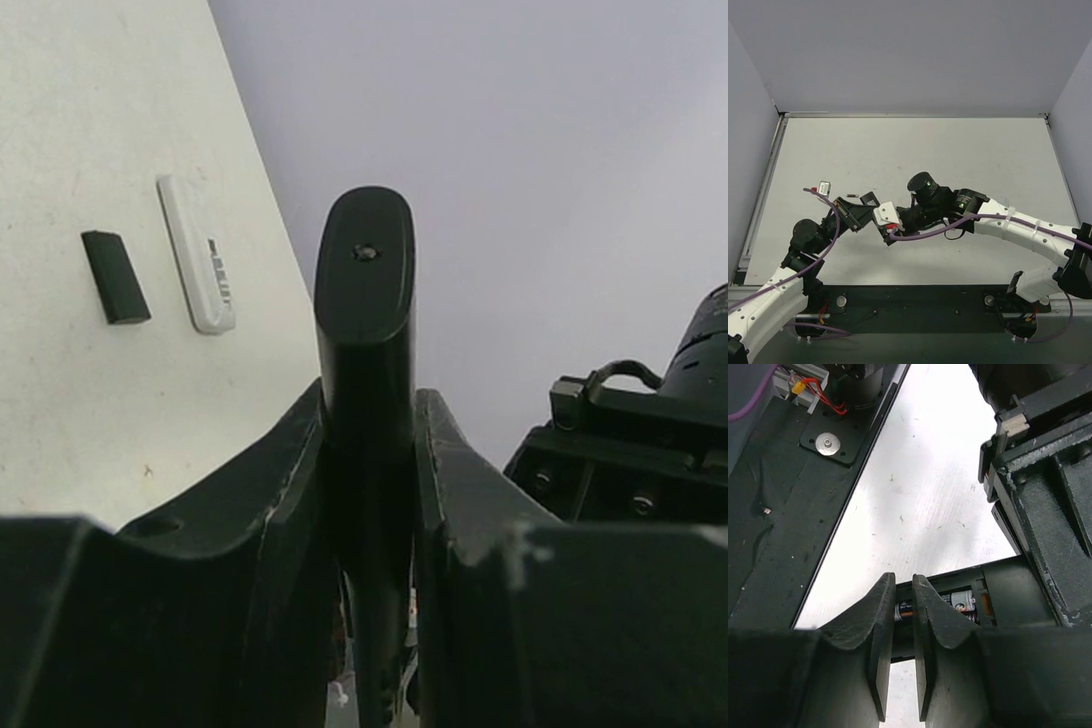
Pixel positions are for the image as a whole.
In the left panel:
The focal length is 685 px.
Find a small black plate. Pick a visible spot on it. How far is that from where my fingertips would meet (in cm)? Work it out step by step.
Where the fingertips would meet: at (377, 398), depth: about 14.9 cm
Small black plate: at (115, 279), depth: about 44.3 cm
Forward = object depth - fingertip depth = 44.3 - 14.9 = 29.4 cm
Right of the fingertips: about -18.1 cm
Down from the fingertips: about -4.3 cm
Total distance = sqrt(forward^2 + right^2 + down^2) = sqrt(29.4^2 + (-18.1)^2 + (-4.3)^2) = 34.8 cm
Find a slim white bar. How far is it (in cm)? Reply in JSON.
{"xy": [198, 255], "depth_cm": 54.1}
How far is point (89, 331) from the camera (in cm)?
41.2
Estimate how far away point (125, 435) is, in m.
0.417
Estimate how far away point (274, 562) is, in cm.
6.6
